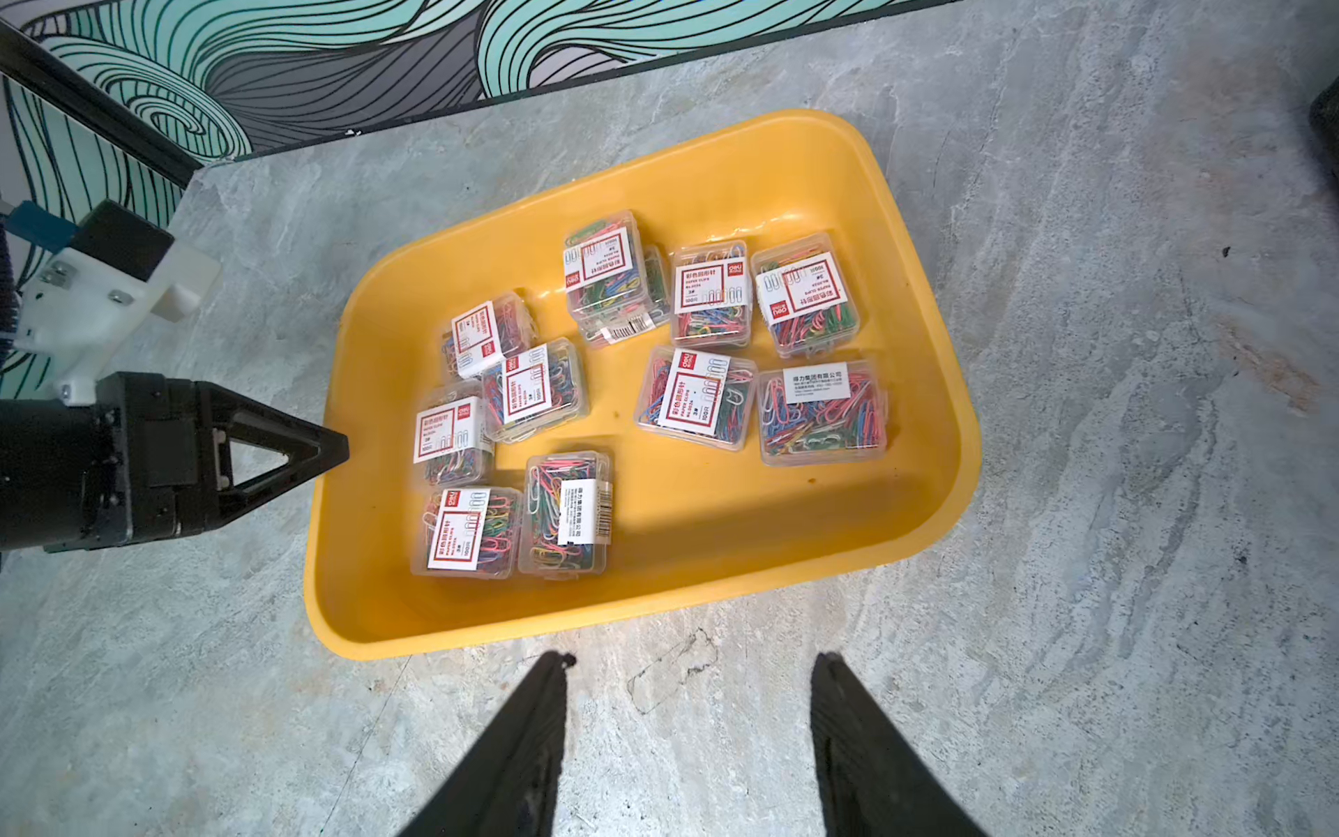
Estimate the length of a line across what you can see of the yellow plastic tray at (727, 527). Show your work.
Physical span: about 36.0 cm
Opposite edges: (314, 506), (935, 304)
Apparent span = sqrt((935 - 314)^2 + (506 - 304)^2) = 653 px
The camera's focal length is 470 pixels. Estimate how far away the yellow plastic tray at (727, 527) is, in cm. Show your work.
Depth = focal length * physical span / apparent span = 470 * 36.0 / 653 = 25.9 cm
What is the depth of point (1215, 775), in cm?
20.2
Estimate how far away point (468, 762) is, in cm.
6.7
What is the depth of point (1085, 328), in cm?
27.1
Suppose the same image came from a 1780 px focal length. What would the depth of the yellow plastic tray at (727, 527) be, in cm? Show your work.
Depth = focal length * physical span / apparent span = 1780 * 36.0 / 653 = 98.1 cm
